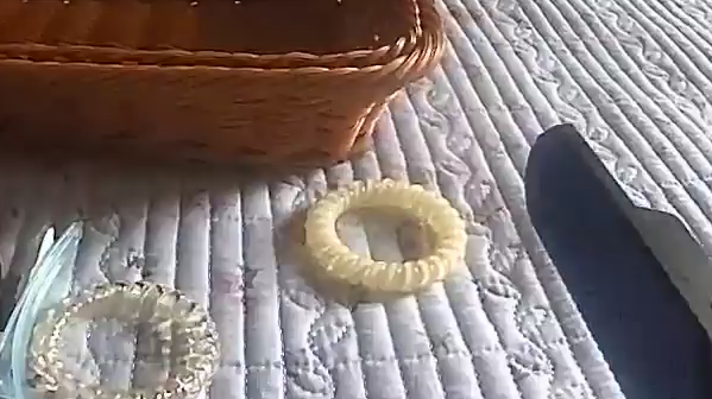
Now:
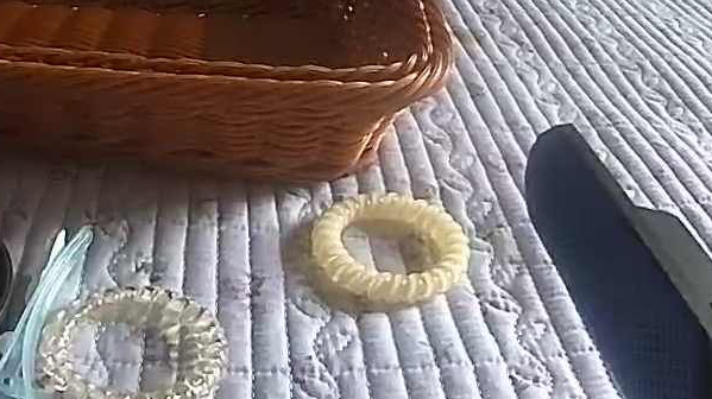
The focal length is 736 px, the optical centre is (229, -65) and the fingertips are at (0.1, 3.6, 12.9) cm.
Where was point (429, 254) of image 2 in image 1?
[426, 240]
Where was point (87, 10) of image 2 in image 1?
[77, 3]
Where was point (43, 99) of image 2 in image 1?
[32, 95]
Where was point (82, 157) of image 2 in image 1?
[74, 152]
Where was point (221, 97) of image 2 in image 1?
[210, 87]
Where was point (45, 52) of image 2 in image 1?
[32, 49]
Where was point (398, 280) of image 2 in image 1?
[394, 269]
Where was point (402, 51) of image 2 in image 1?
[392, 34]
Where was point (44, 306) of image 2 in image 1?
[34, 305]
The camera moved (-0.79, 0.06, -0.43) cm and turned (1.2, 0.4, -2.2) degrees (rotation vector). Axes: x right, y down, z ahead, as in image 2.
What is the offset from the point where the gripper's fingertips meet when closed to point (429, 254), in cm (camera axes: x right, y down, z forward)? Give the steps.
In image 1: (426, 240)
Lens distortion: too large to triangulate
Depth ≈ 23.4 cm
Right of the camera ≈ 7.0 cm
Down from the camera ≈ 11.2 cm
From the fingertips = (right, down, depth) - fingertips = (7.0, 11.2, 23.4) - (0.1, 3.6, 12.9) = (6.9, 7.6, 10.5) cm
Between the fingers? no
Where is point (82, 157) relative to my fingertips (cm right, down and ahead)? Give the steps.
In image 1: (74, 152)
Lens distortion: small
Without the rotation = (74, 152) rotated by (-1.2, -0.4, 2.2) degrees = (59, 163)
Parallax in x = 59 - 82 = -23 px
Pixels from centre = 59 - 229 = -170 px
Depth = (focal length × move right - pixels from centre × move ahead) / parallax = (736 × (-0.79) - (-170) × (-0.43)) / (-23) = (-581.44 - 73.1) / (-23) = -654.54 / (-23) = 28.5 cm
Right of the camera ≈ -6.0 cm
Down from the camera ≈ 9.0 cm
From the fingertips = (right, down, depth) - fingertips = (-6.0, 9.0, 28.5) - (0.1, 3.6, 12.9) = (-6.1, 5.4, 15.6) cm
Between the fingers? no
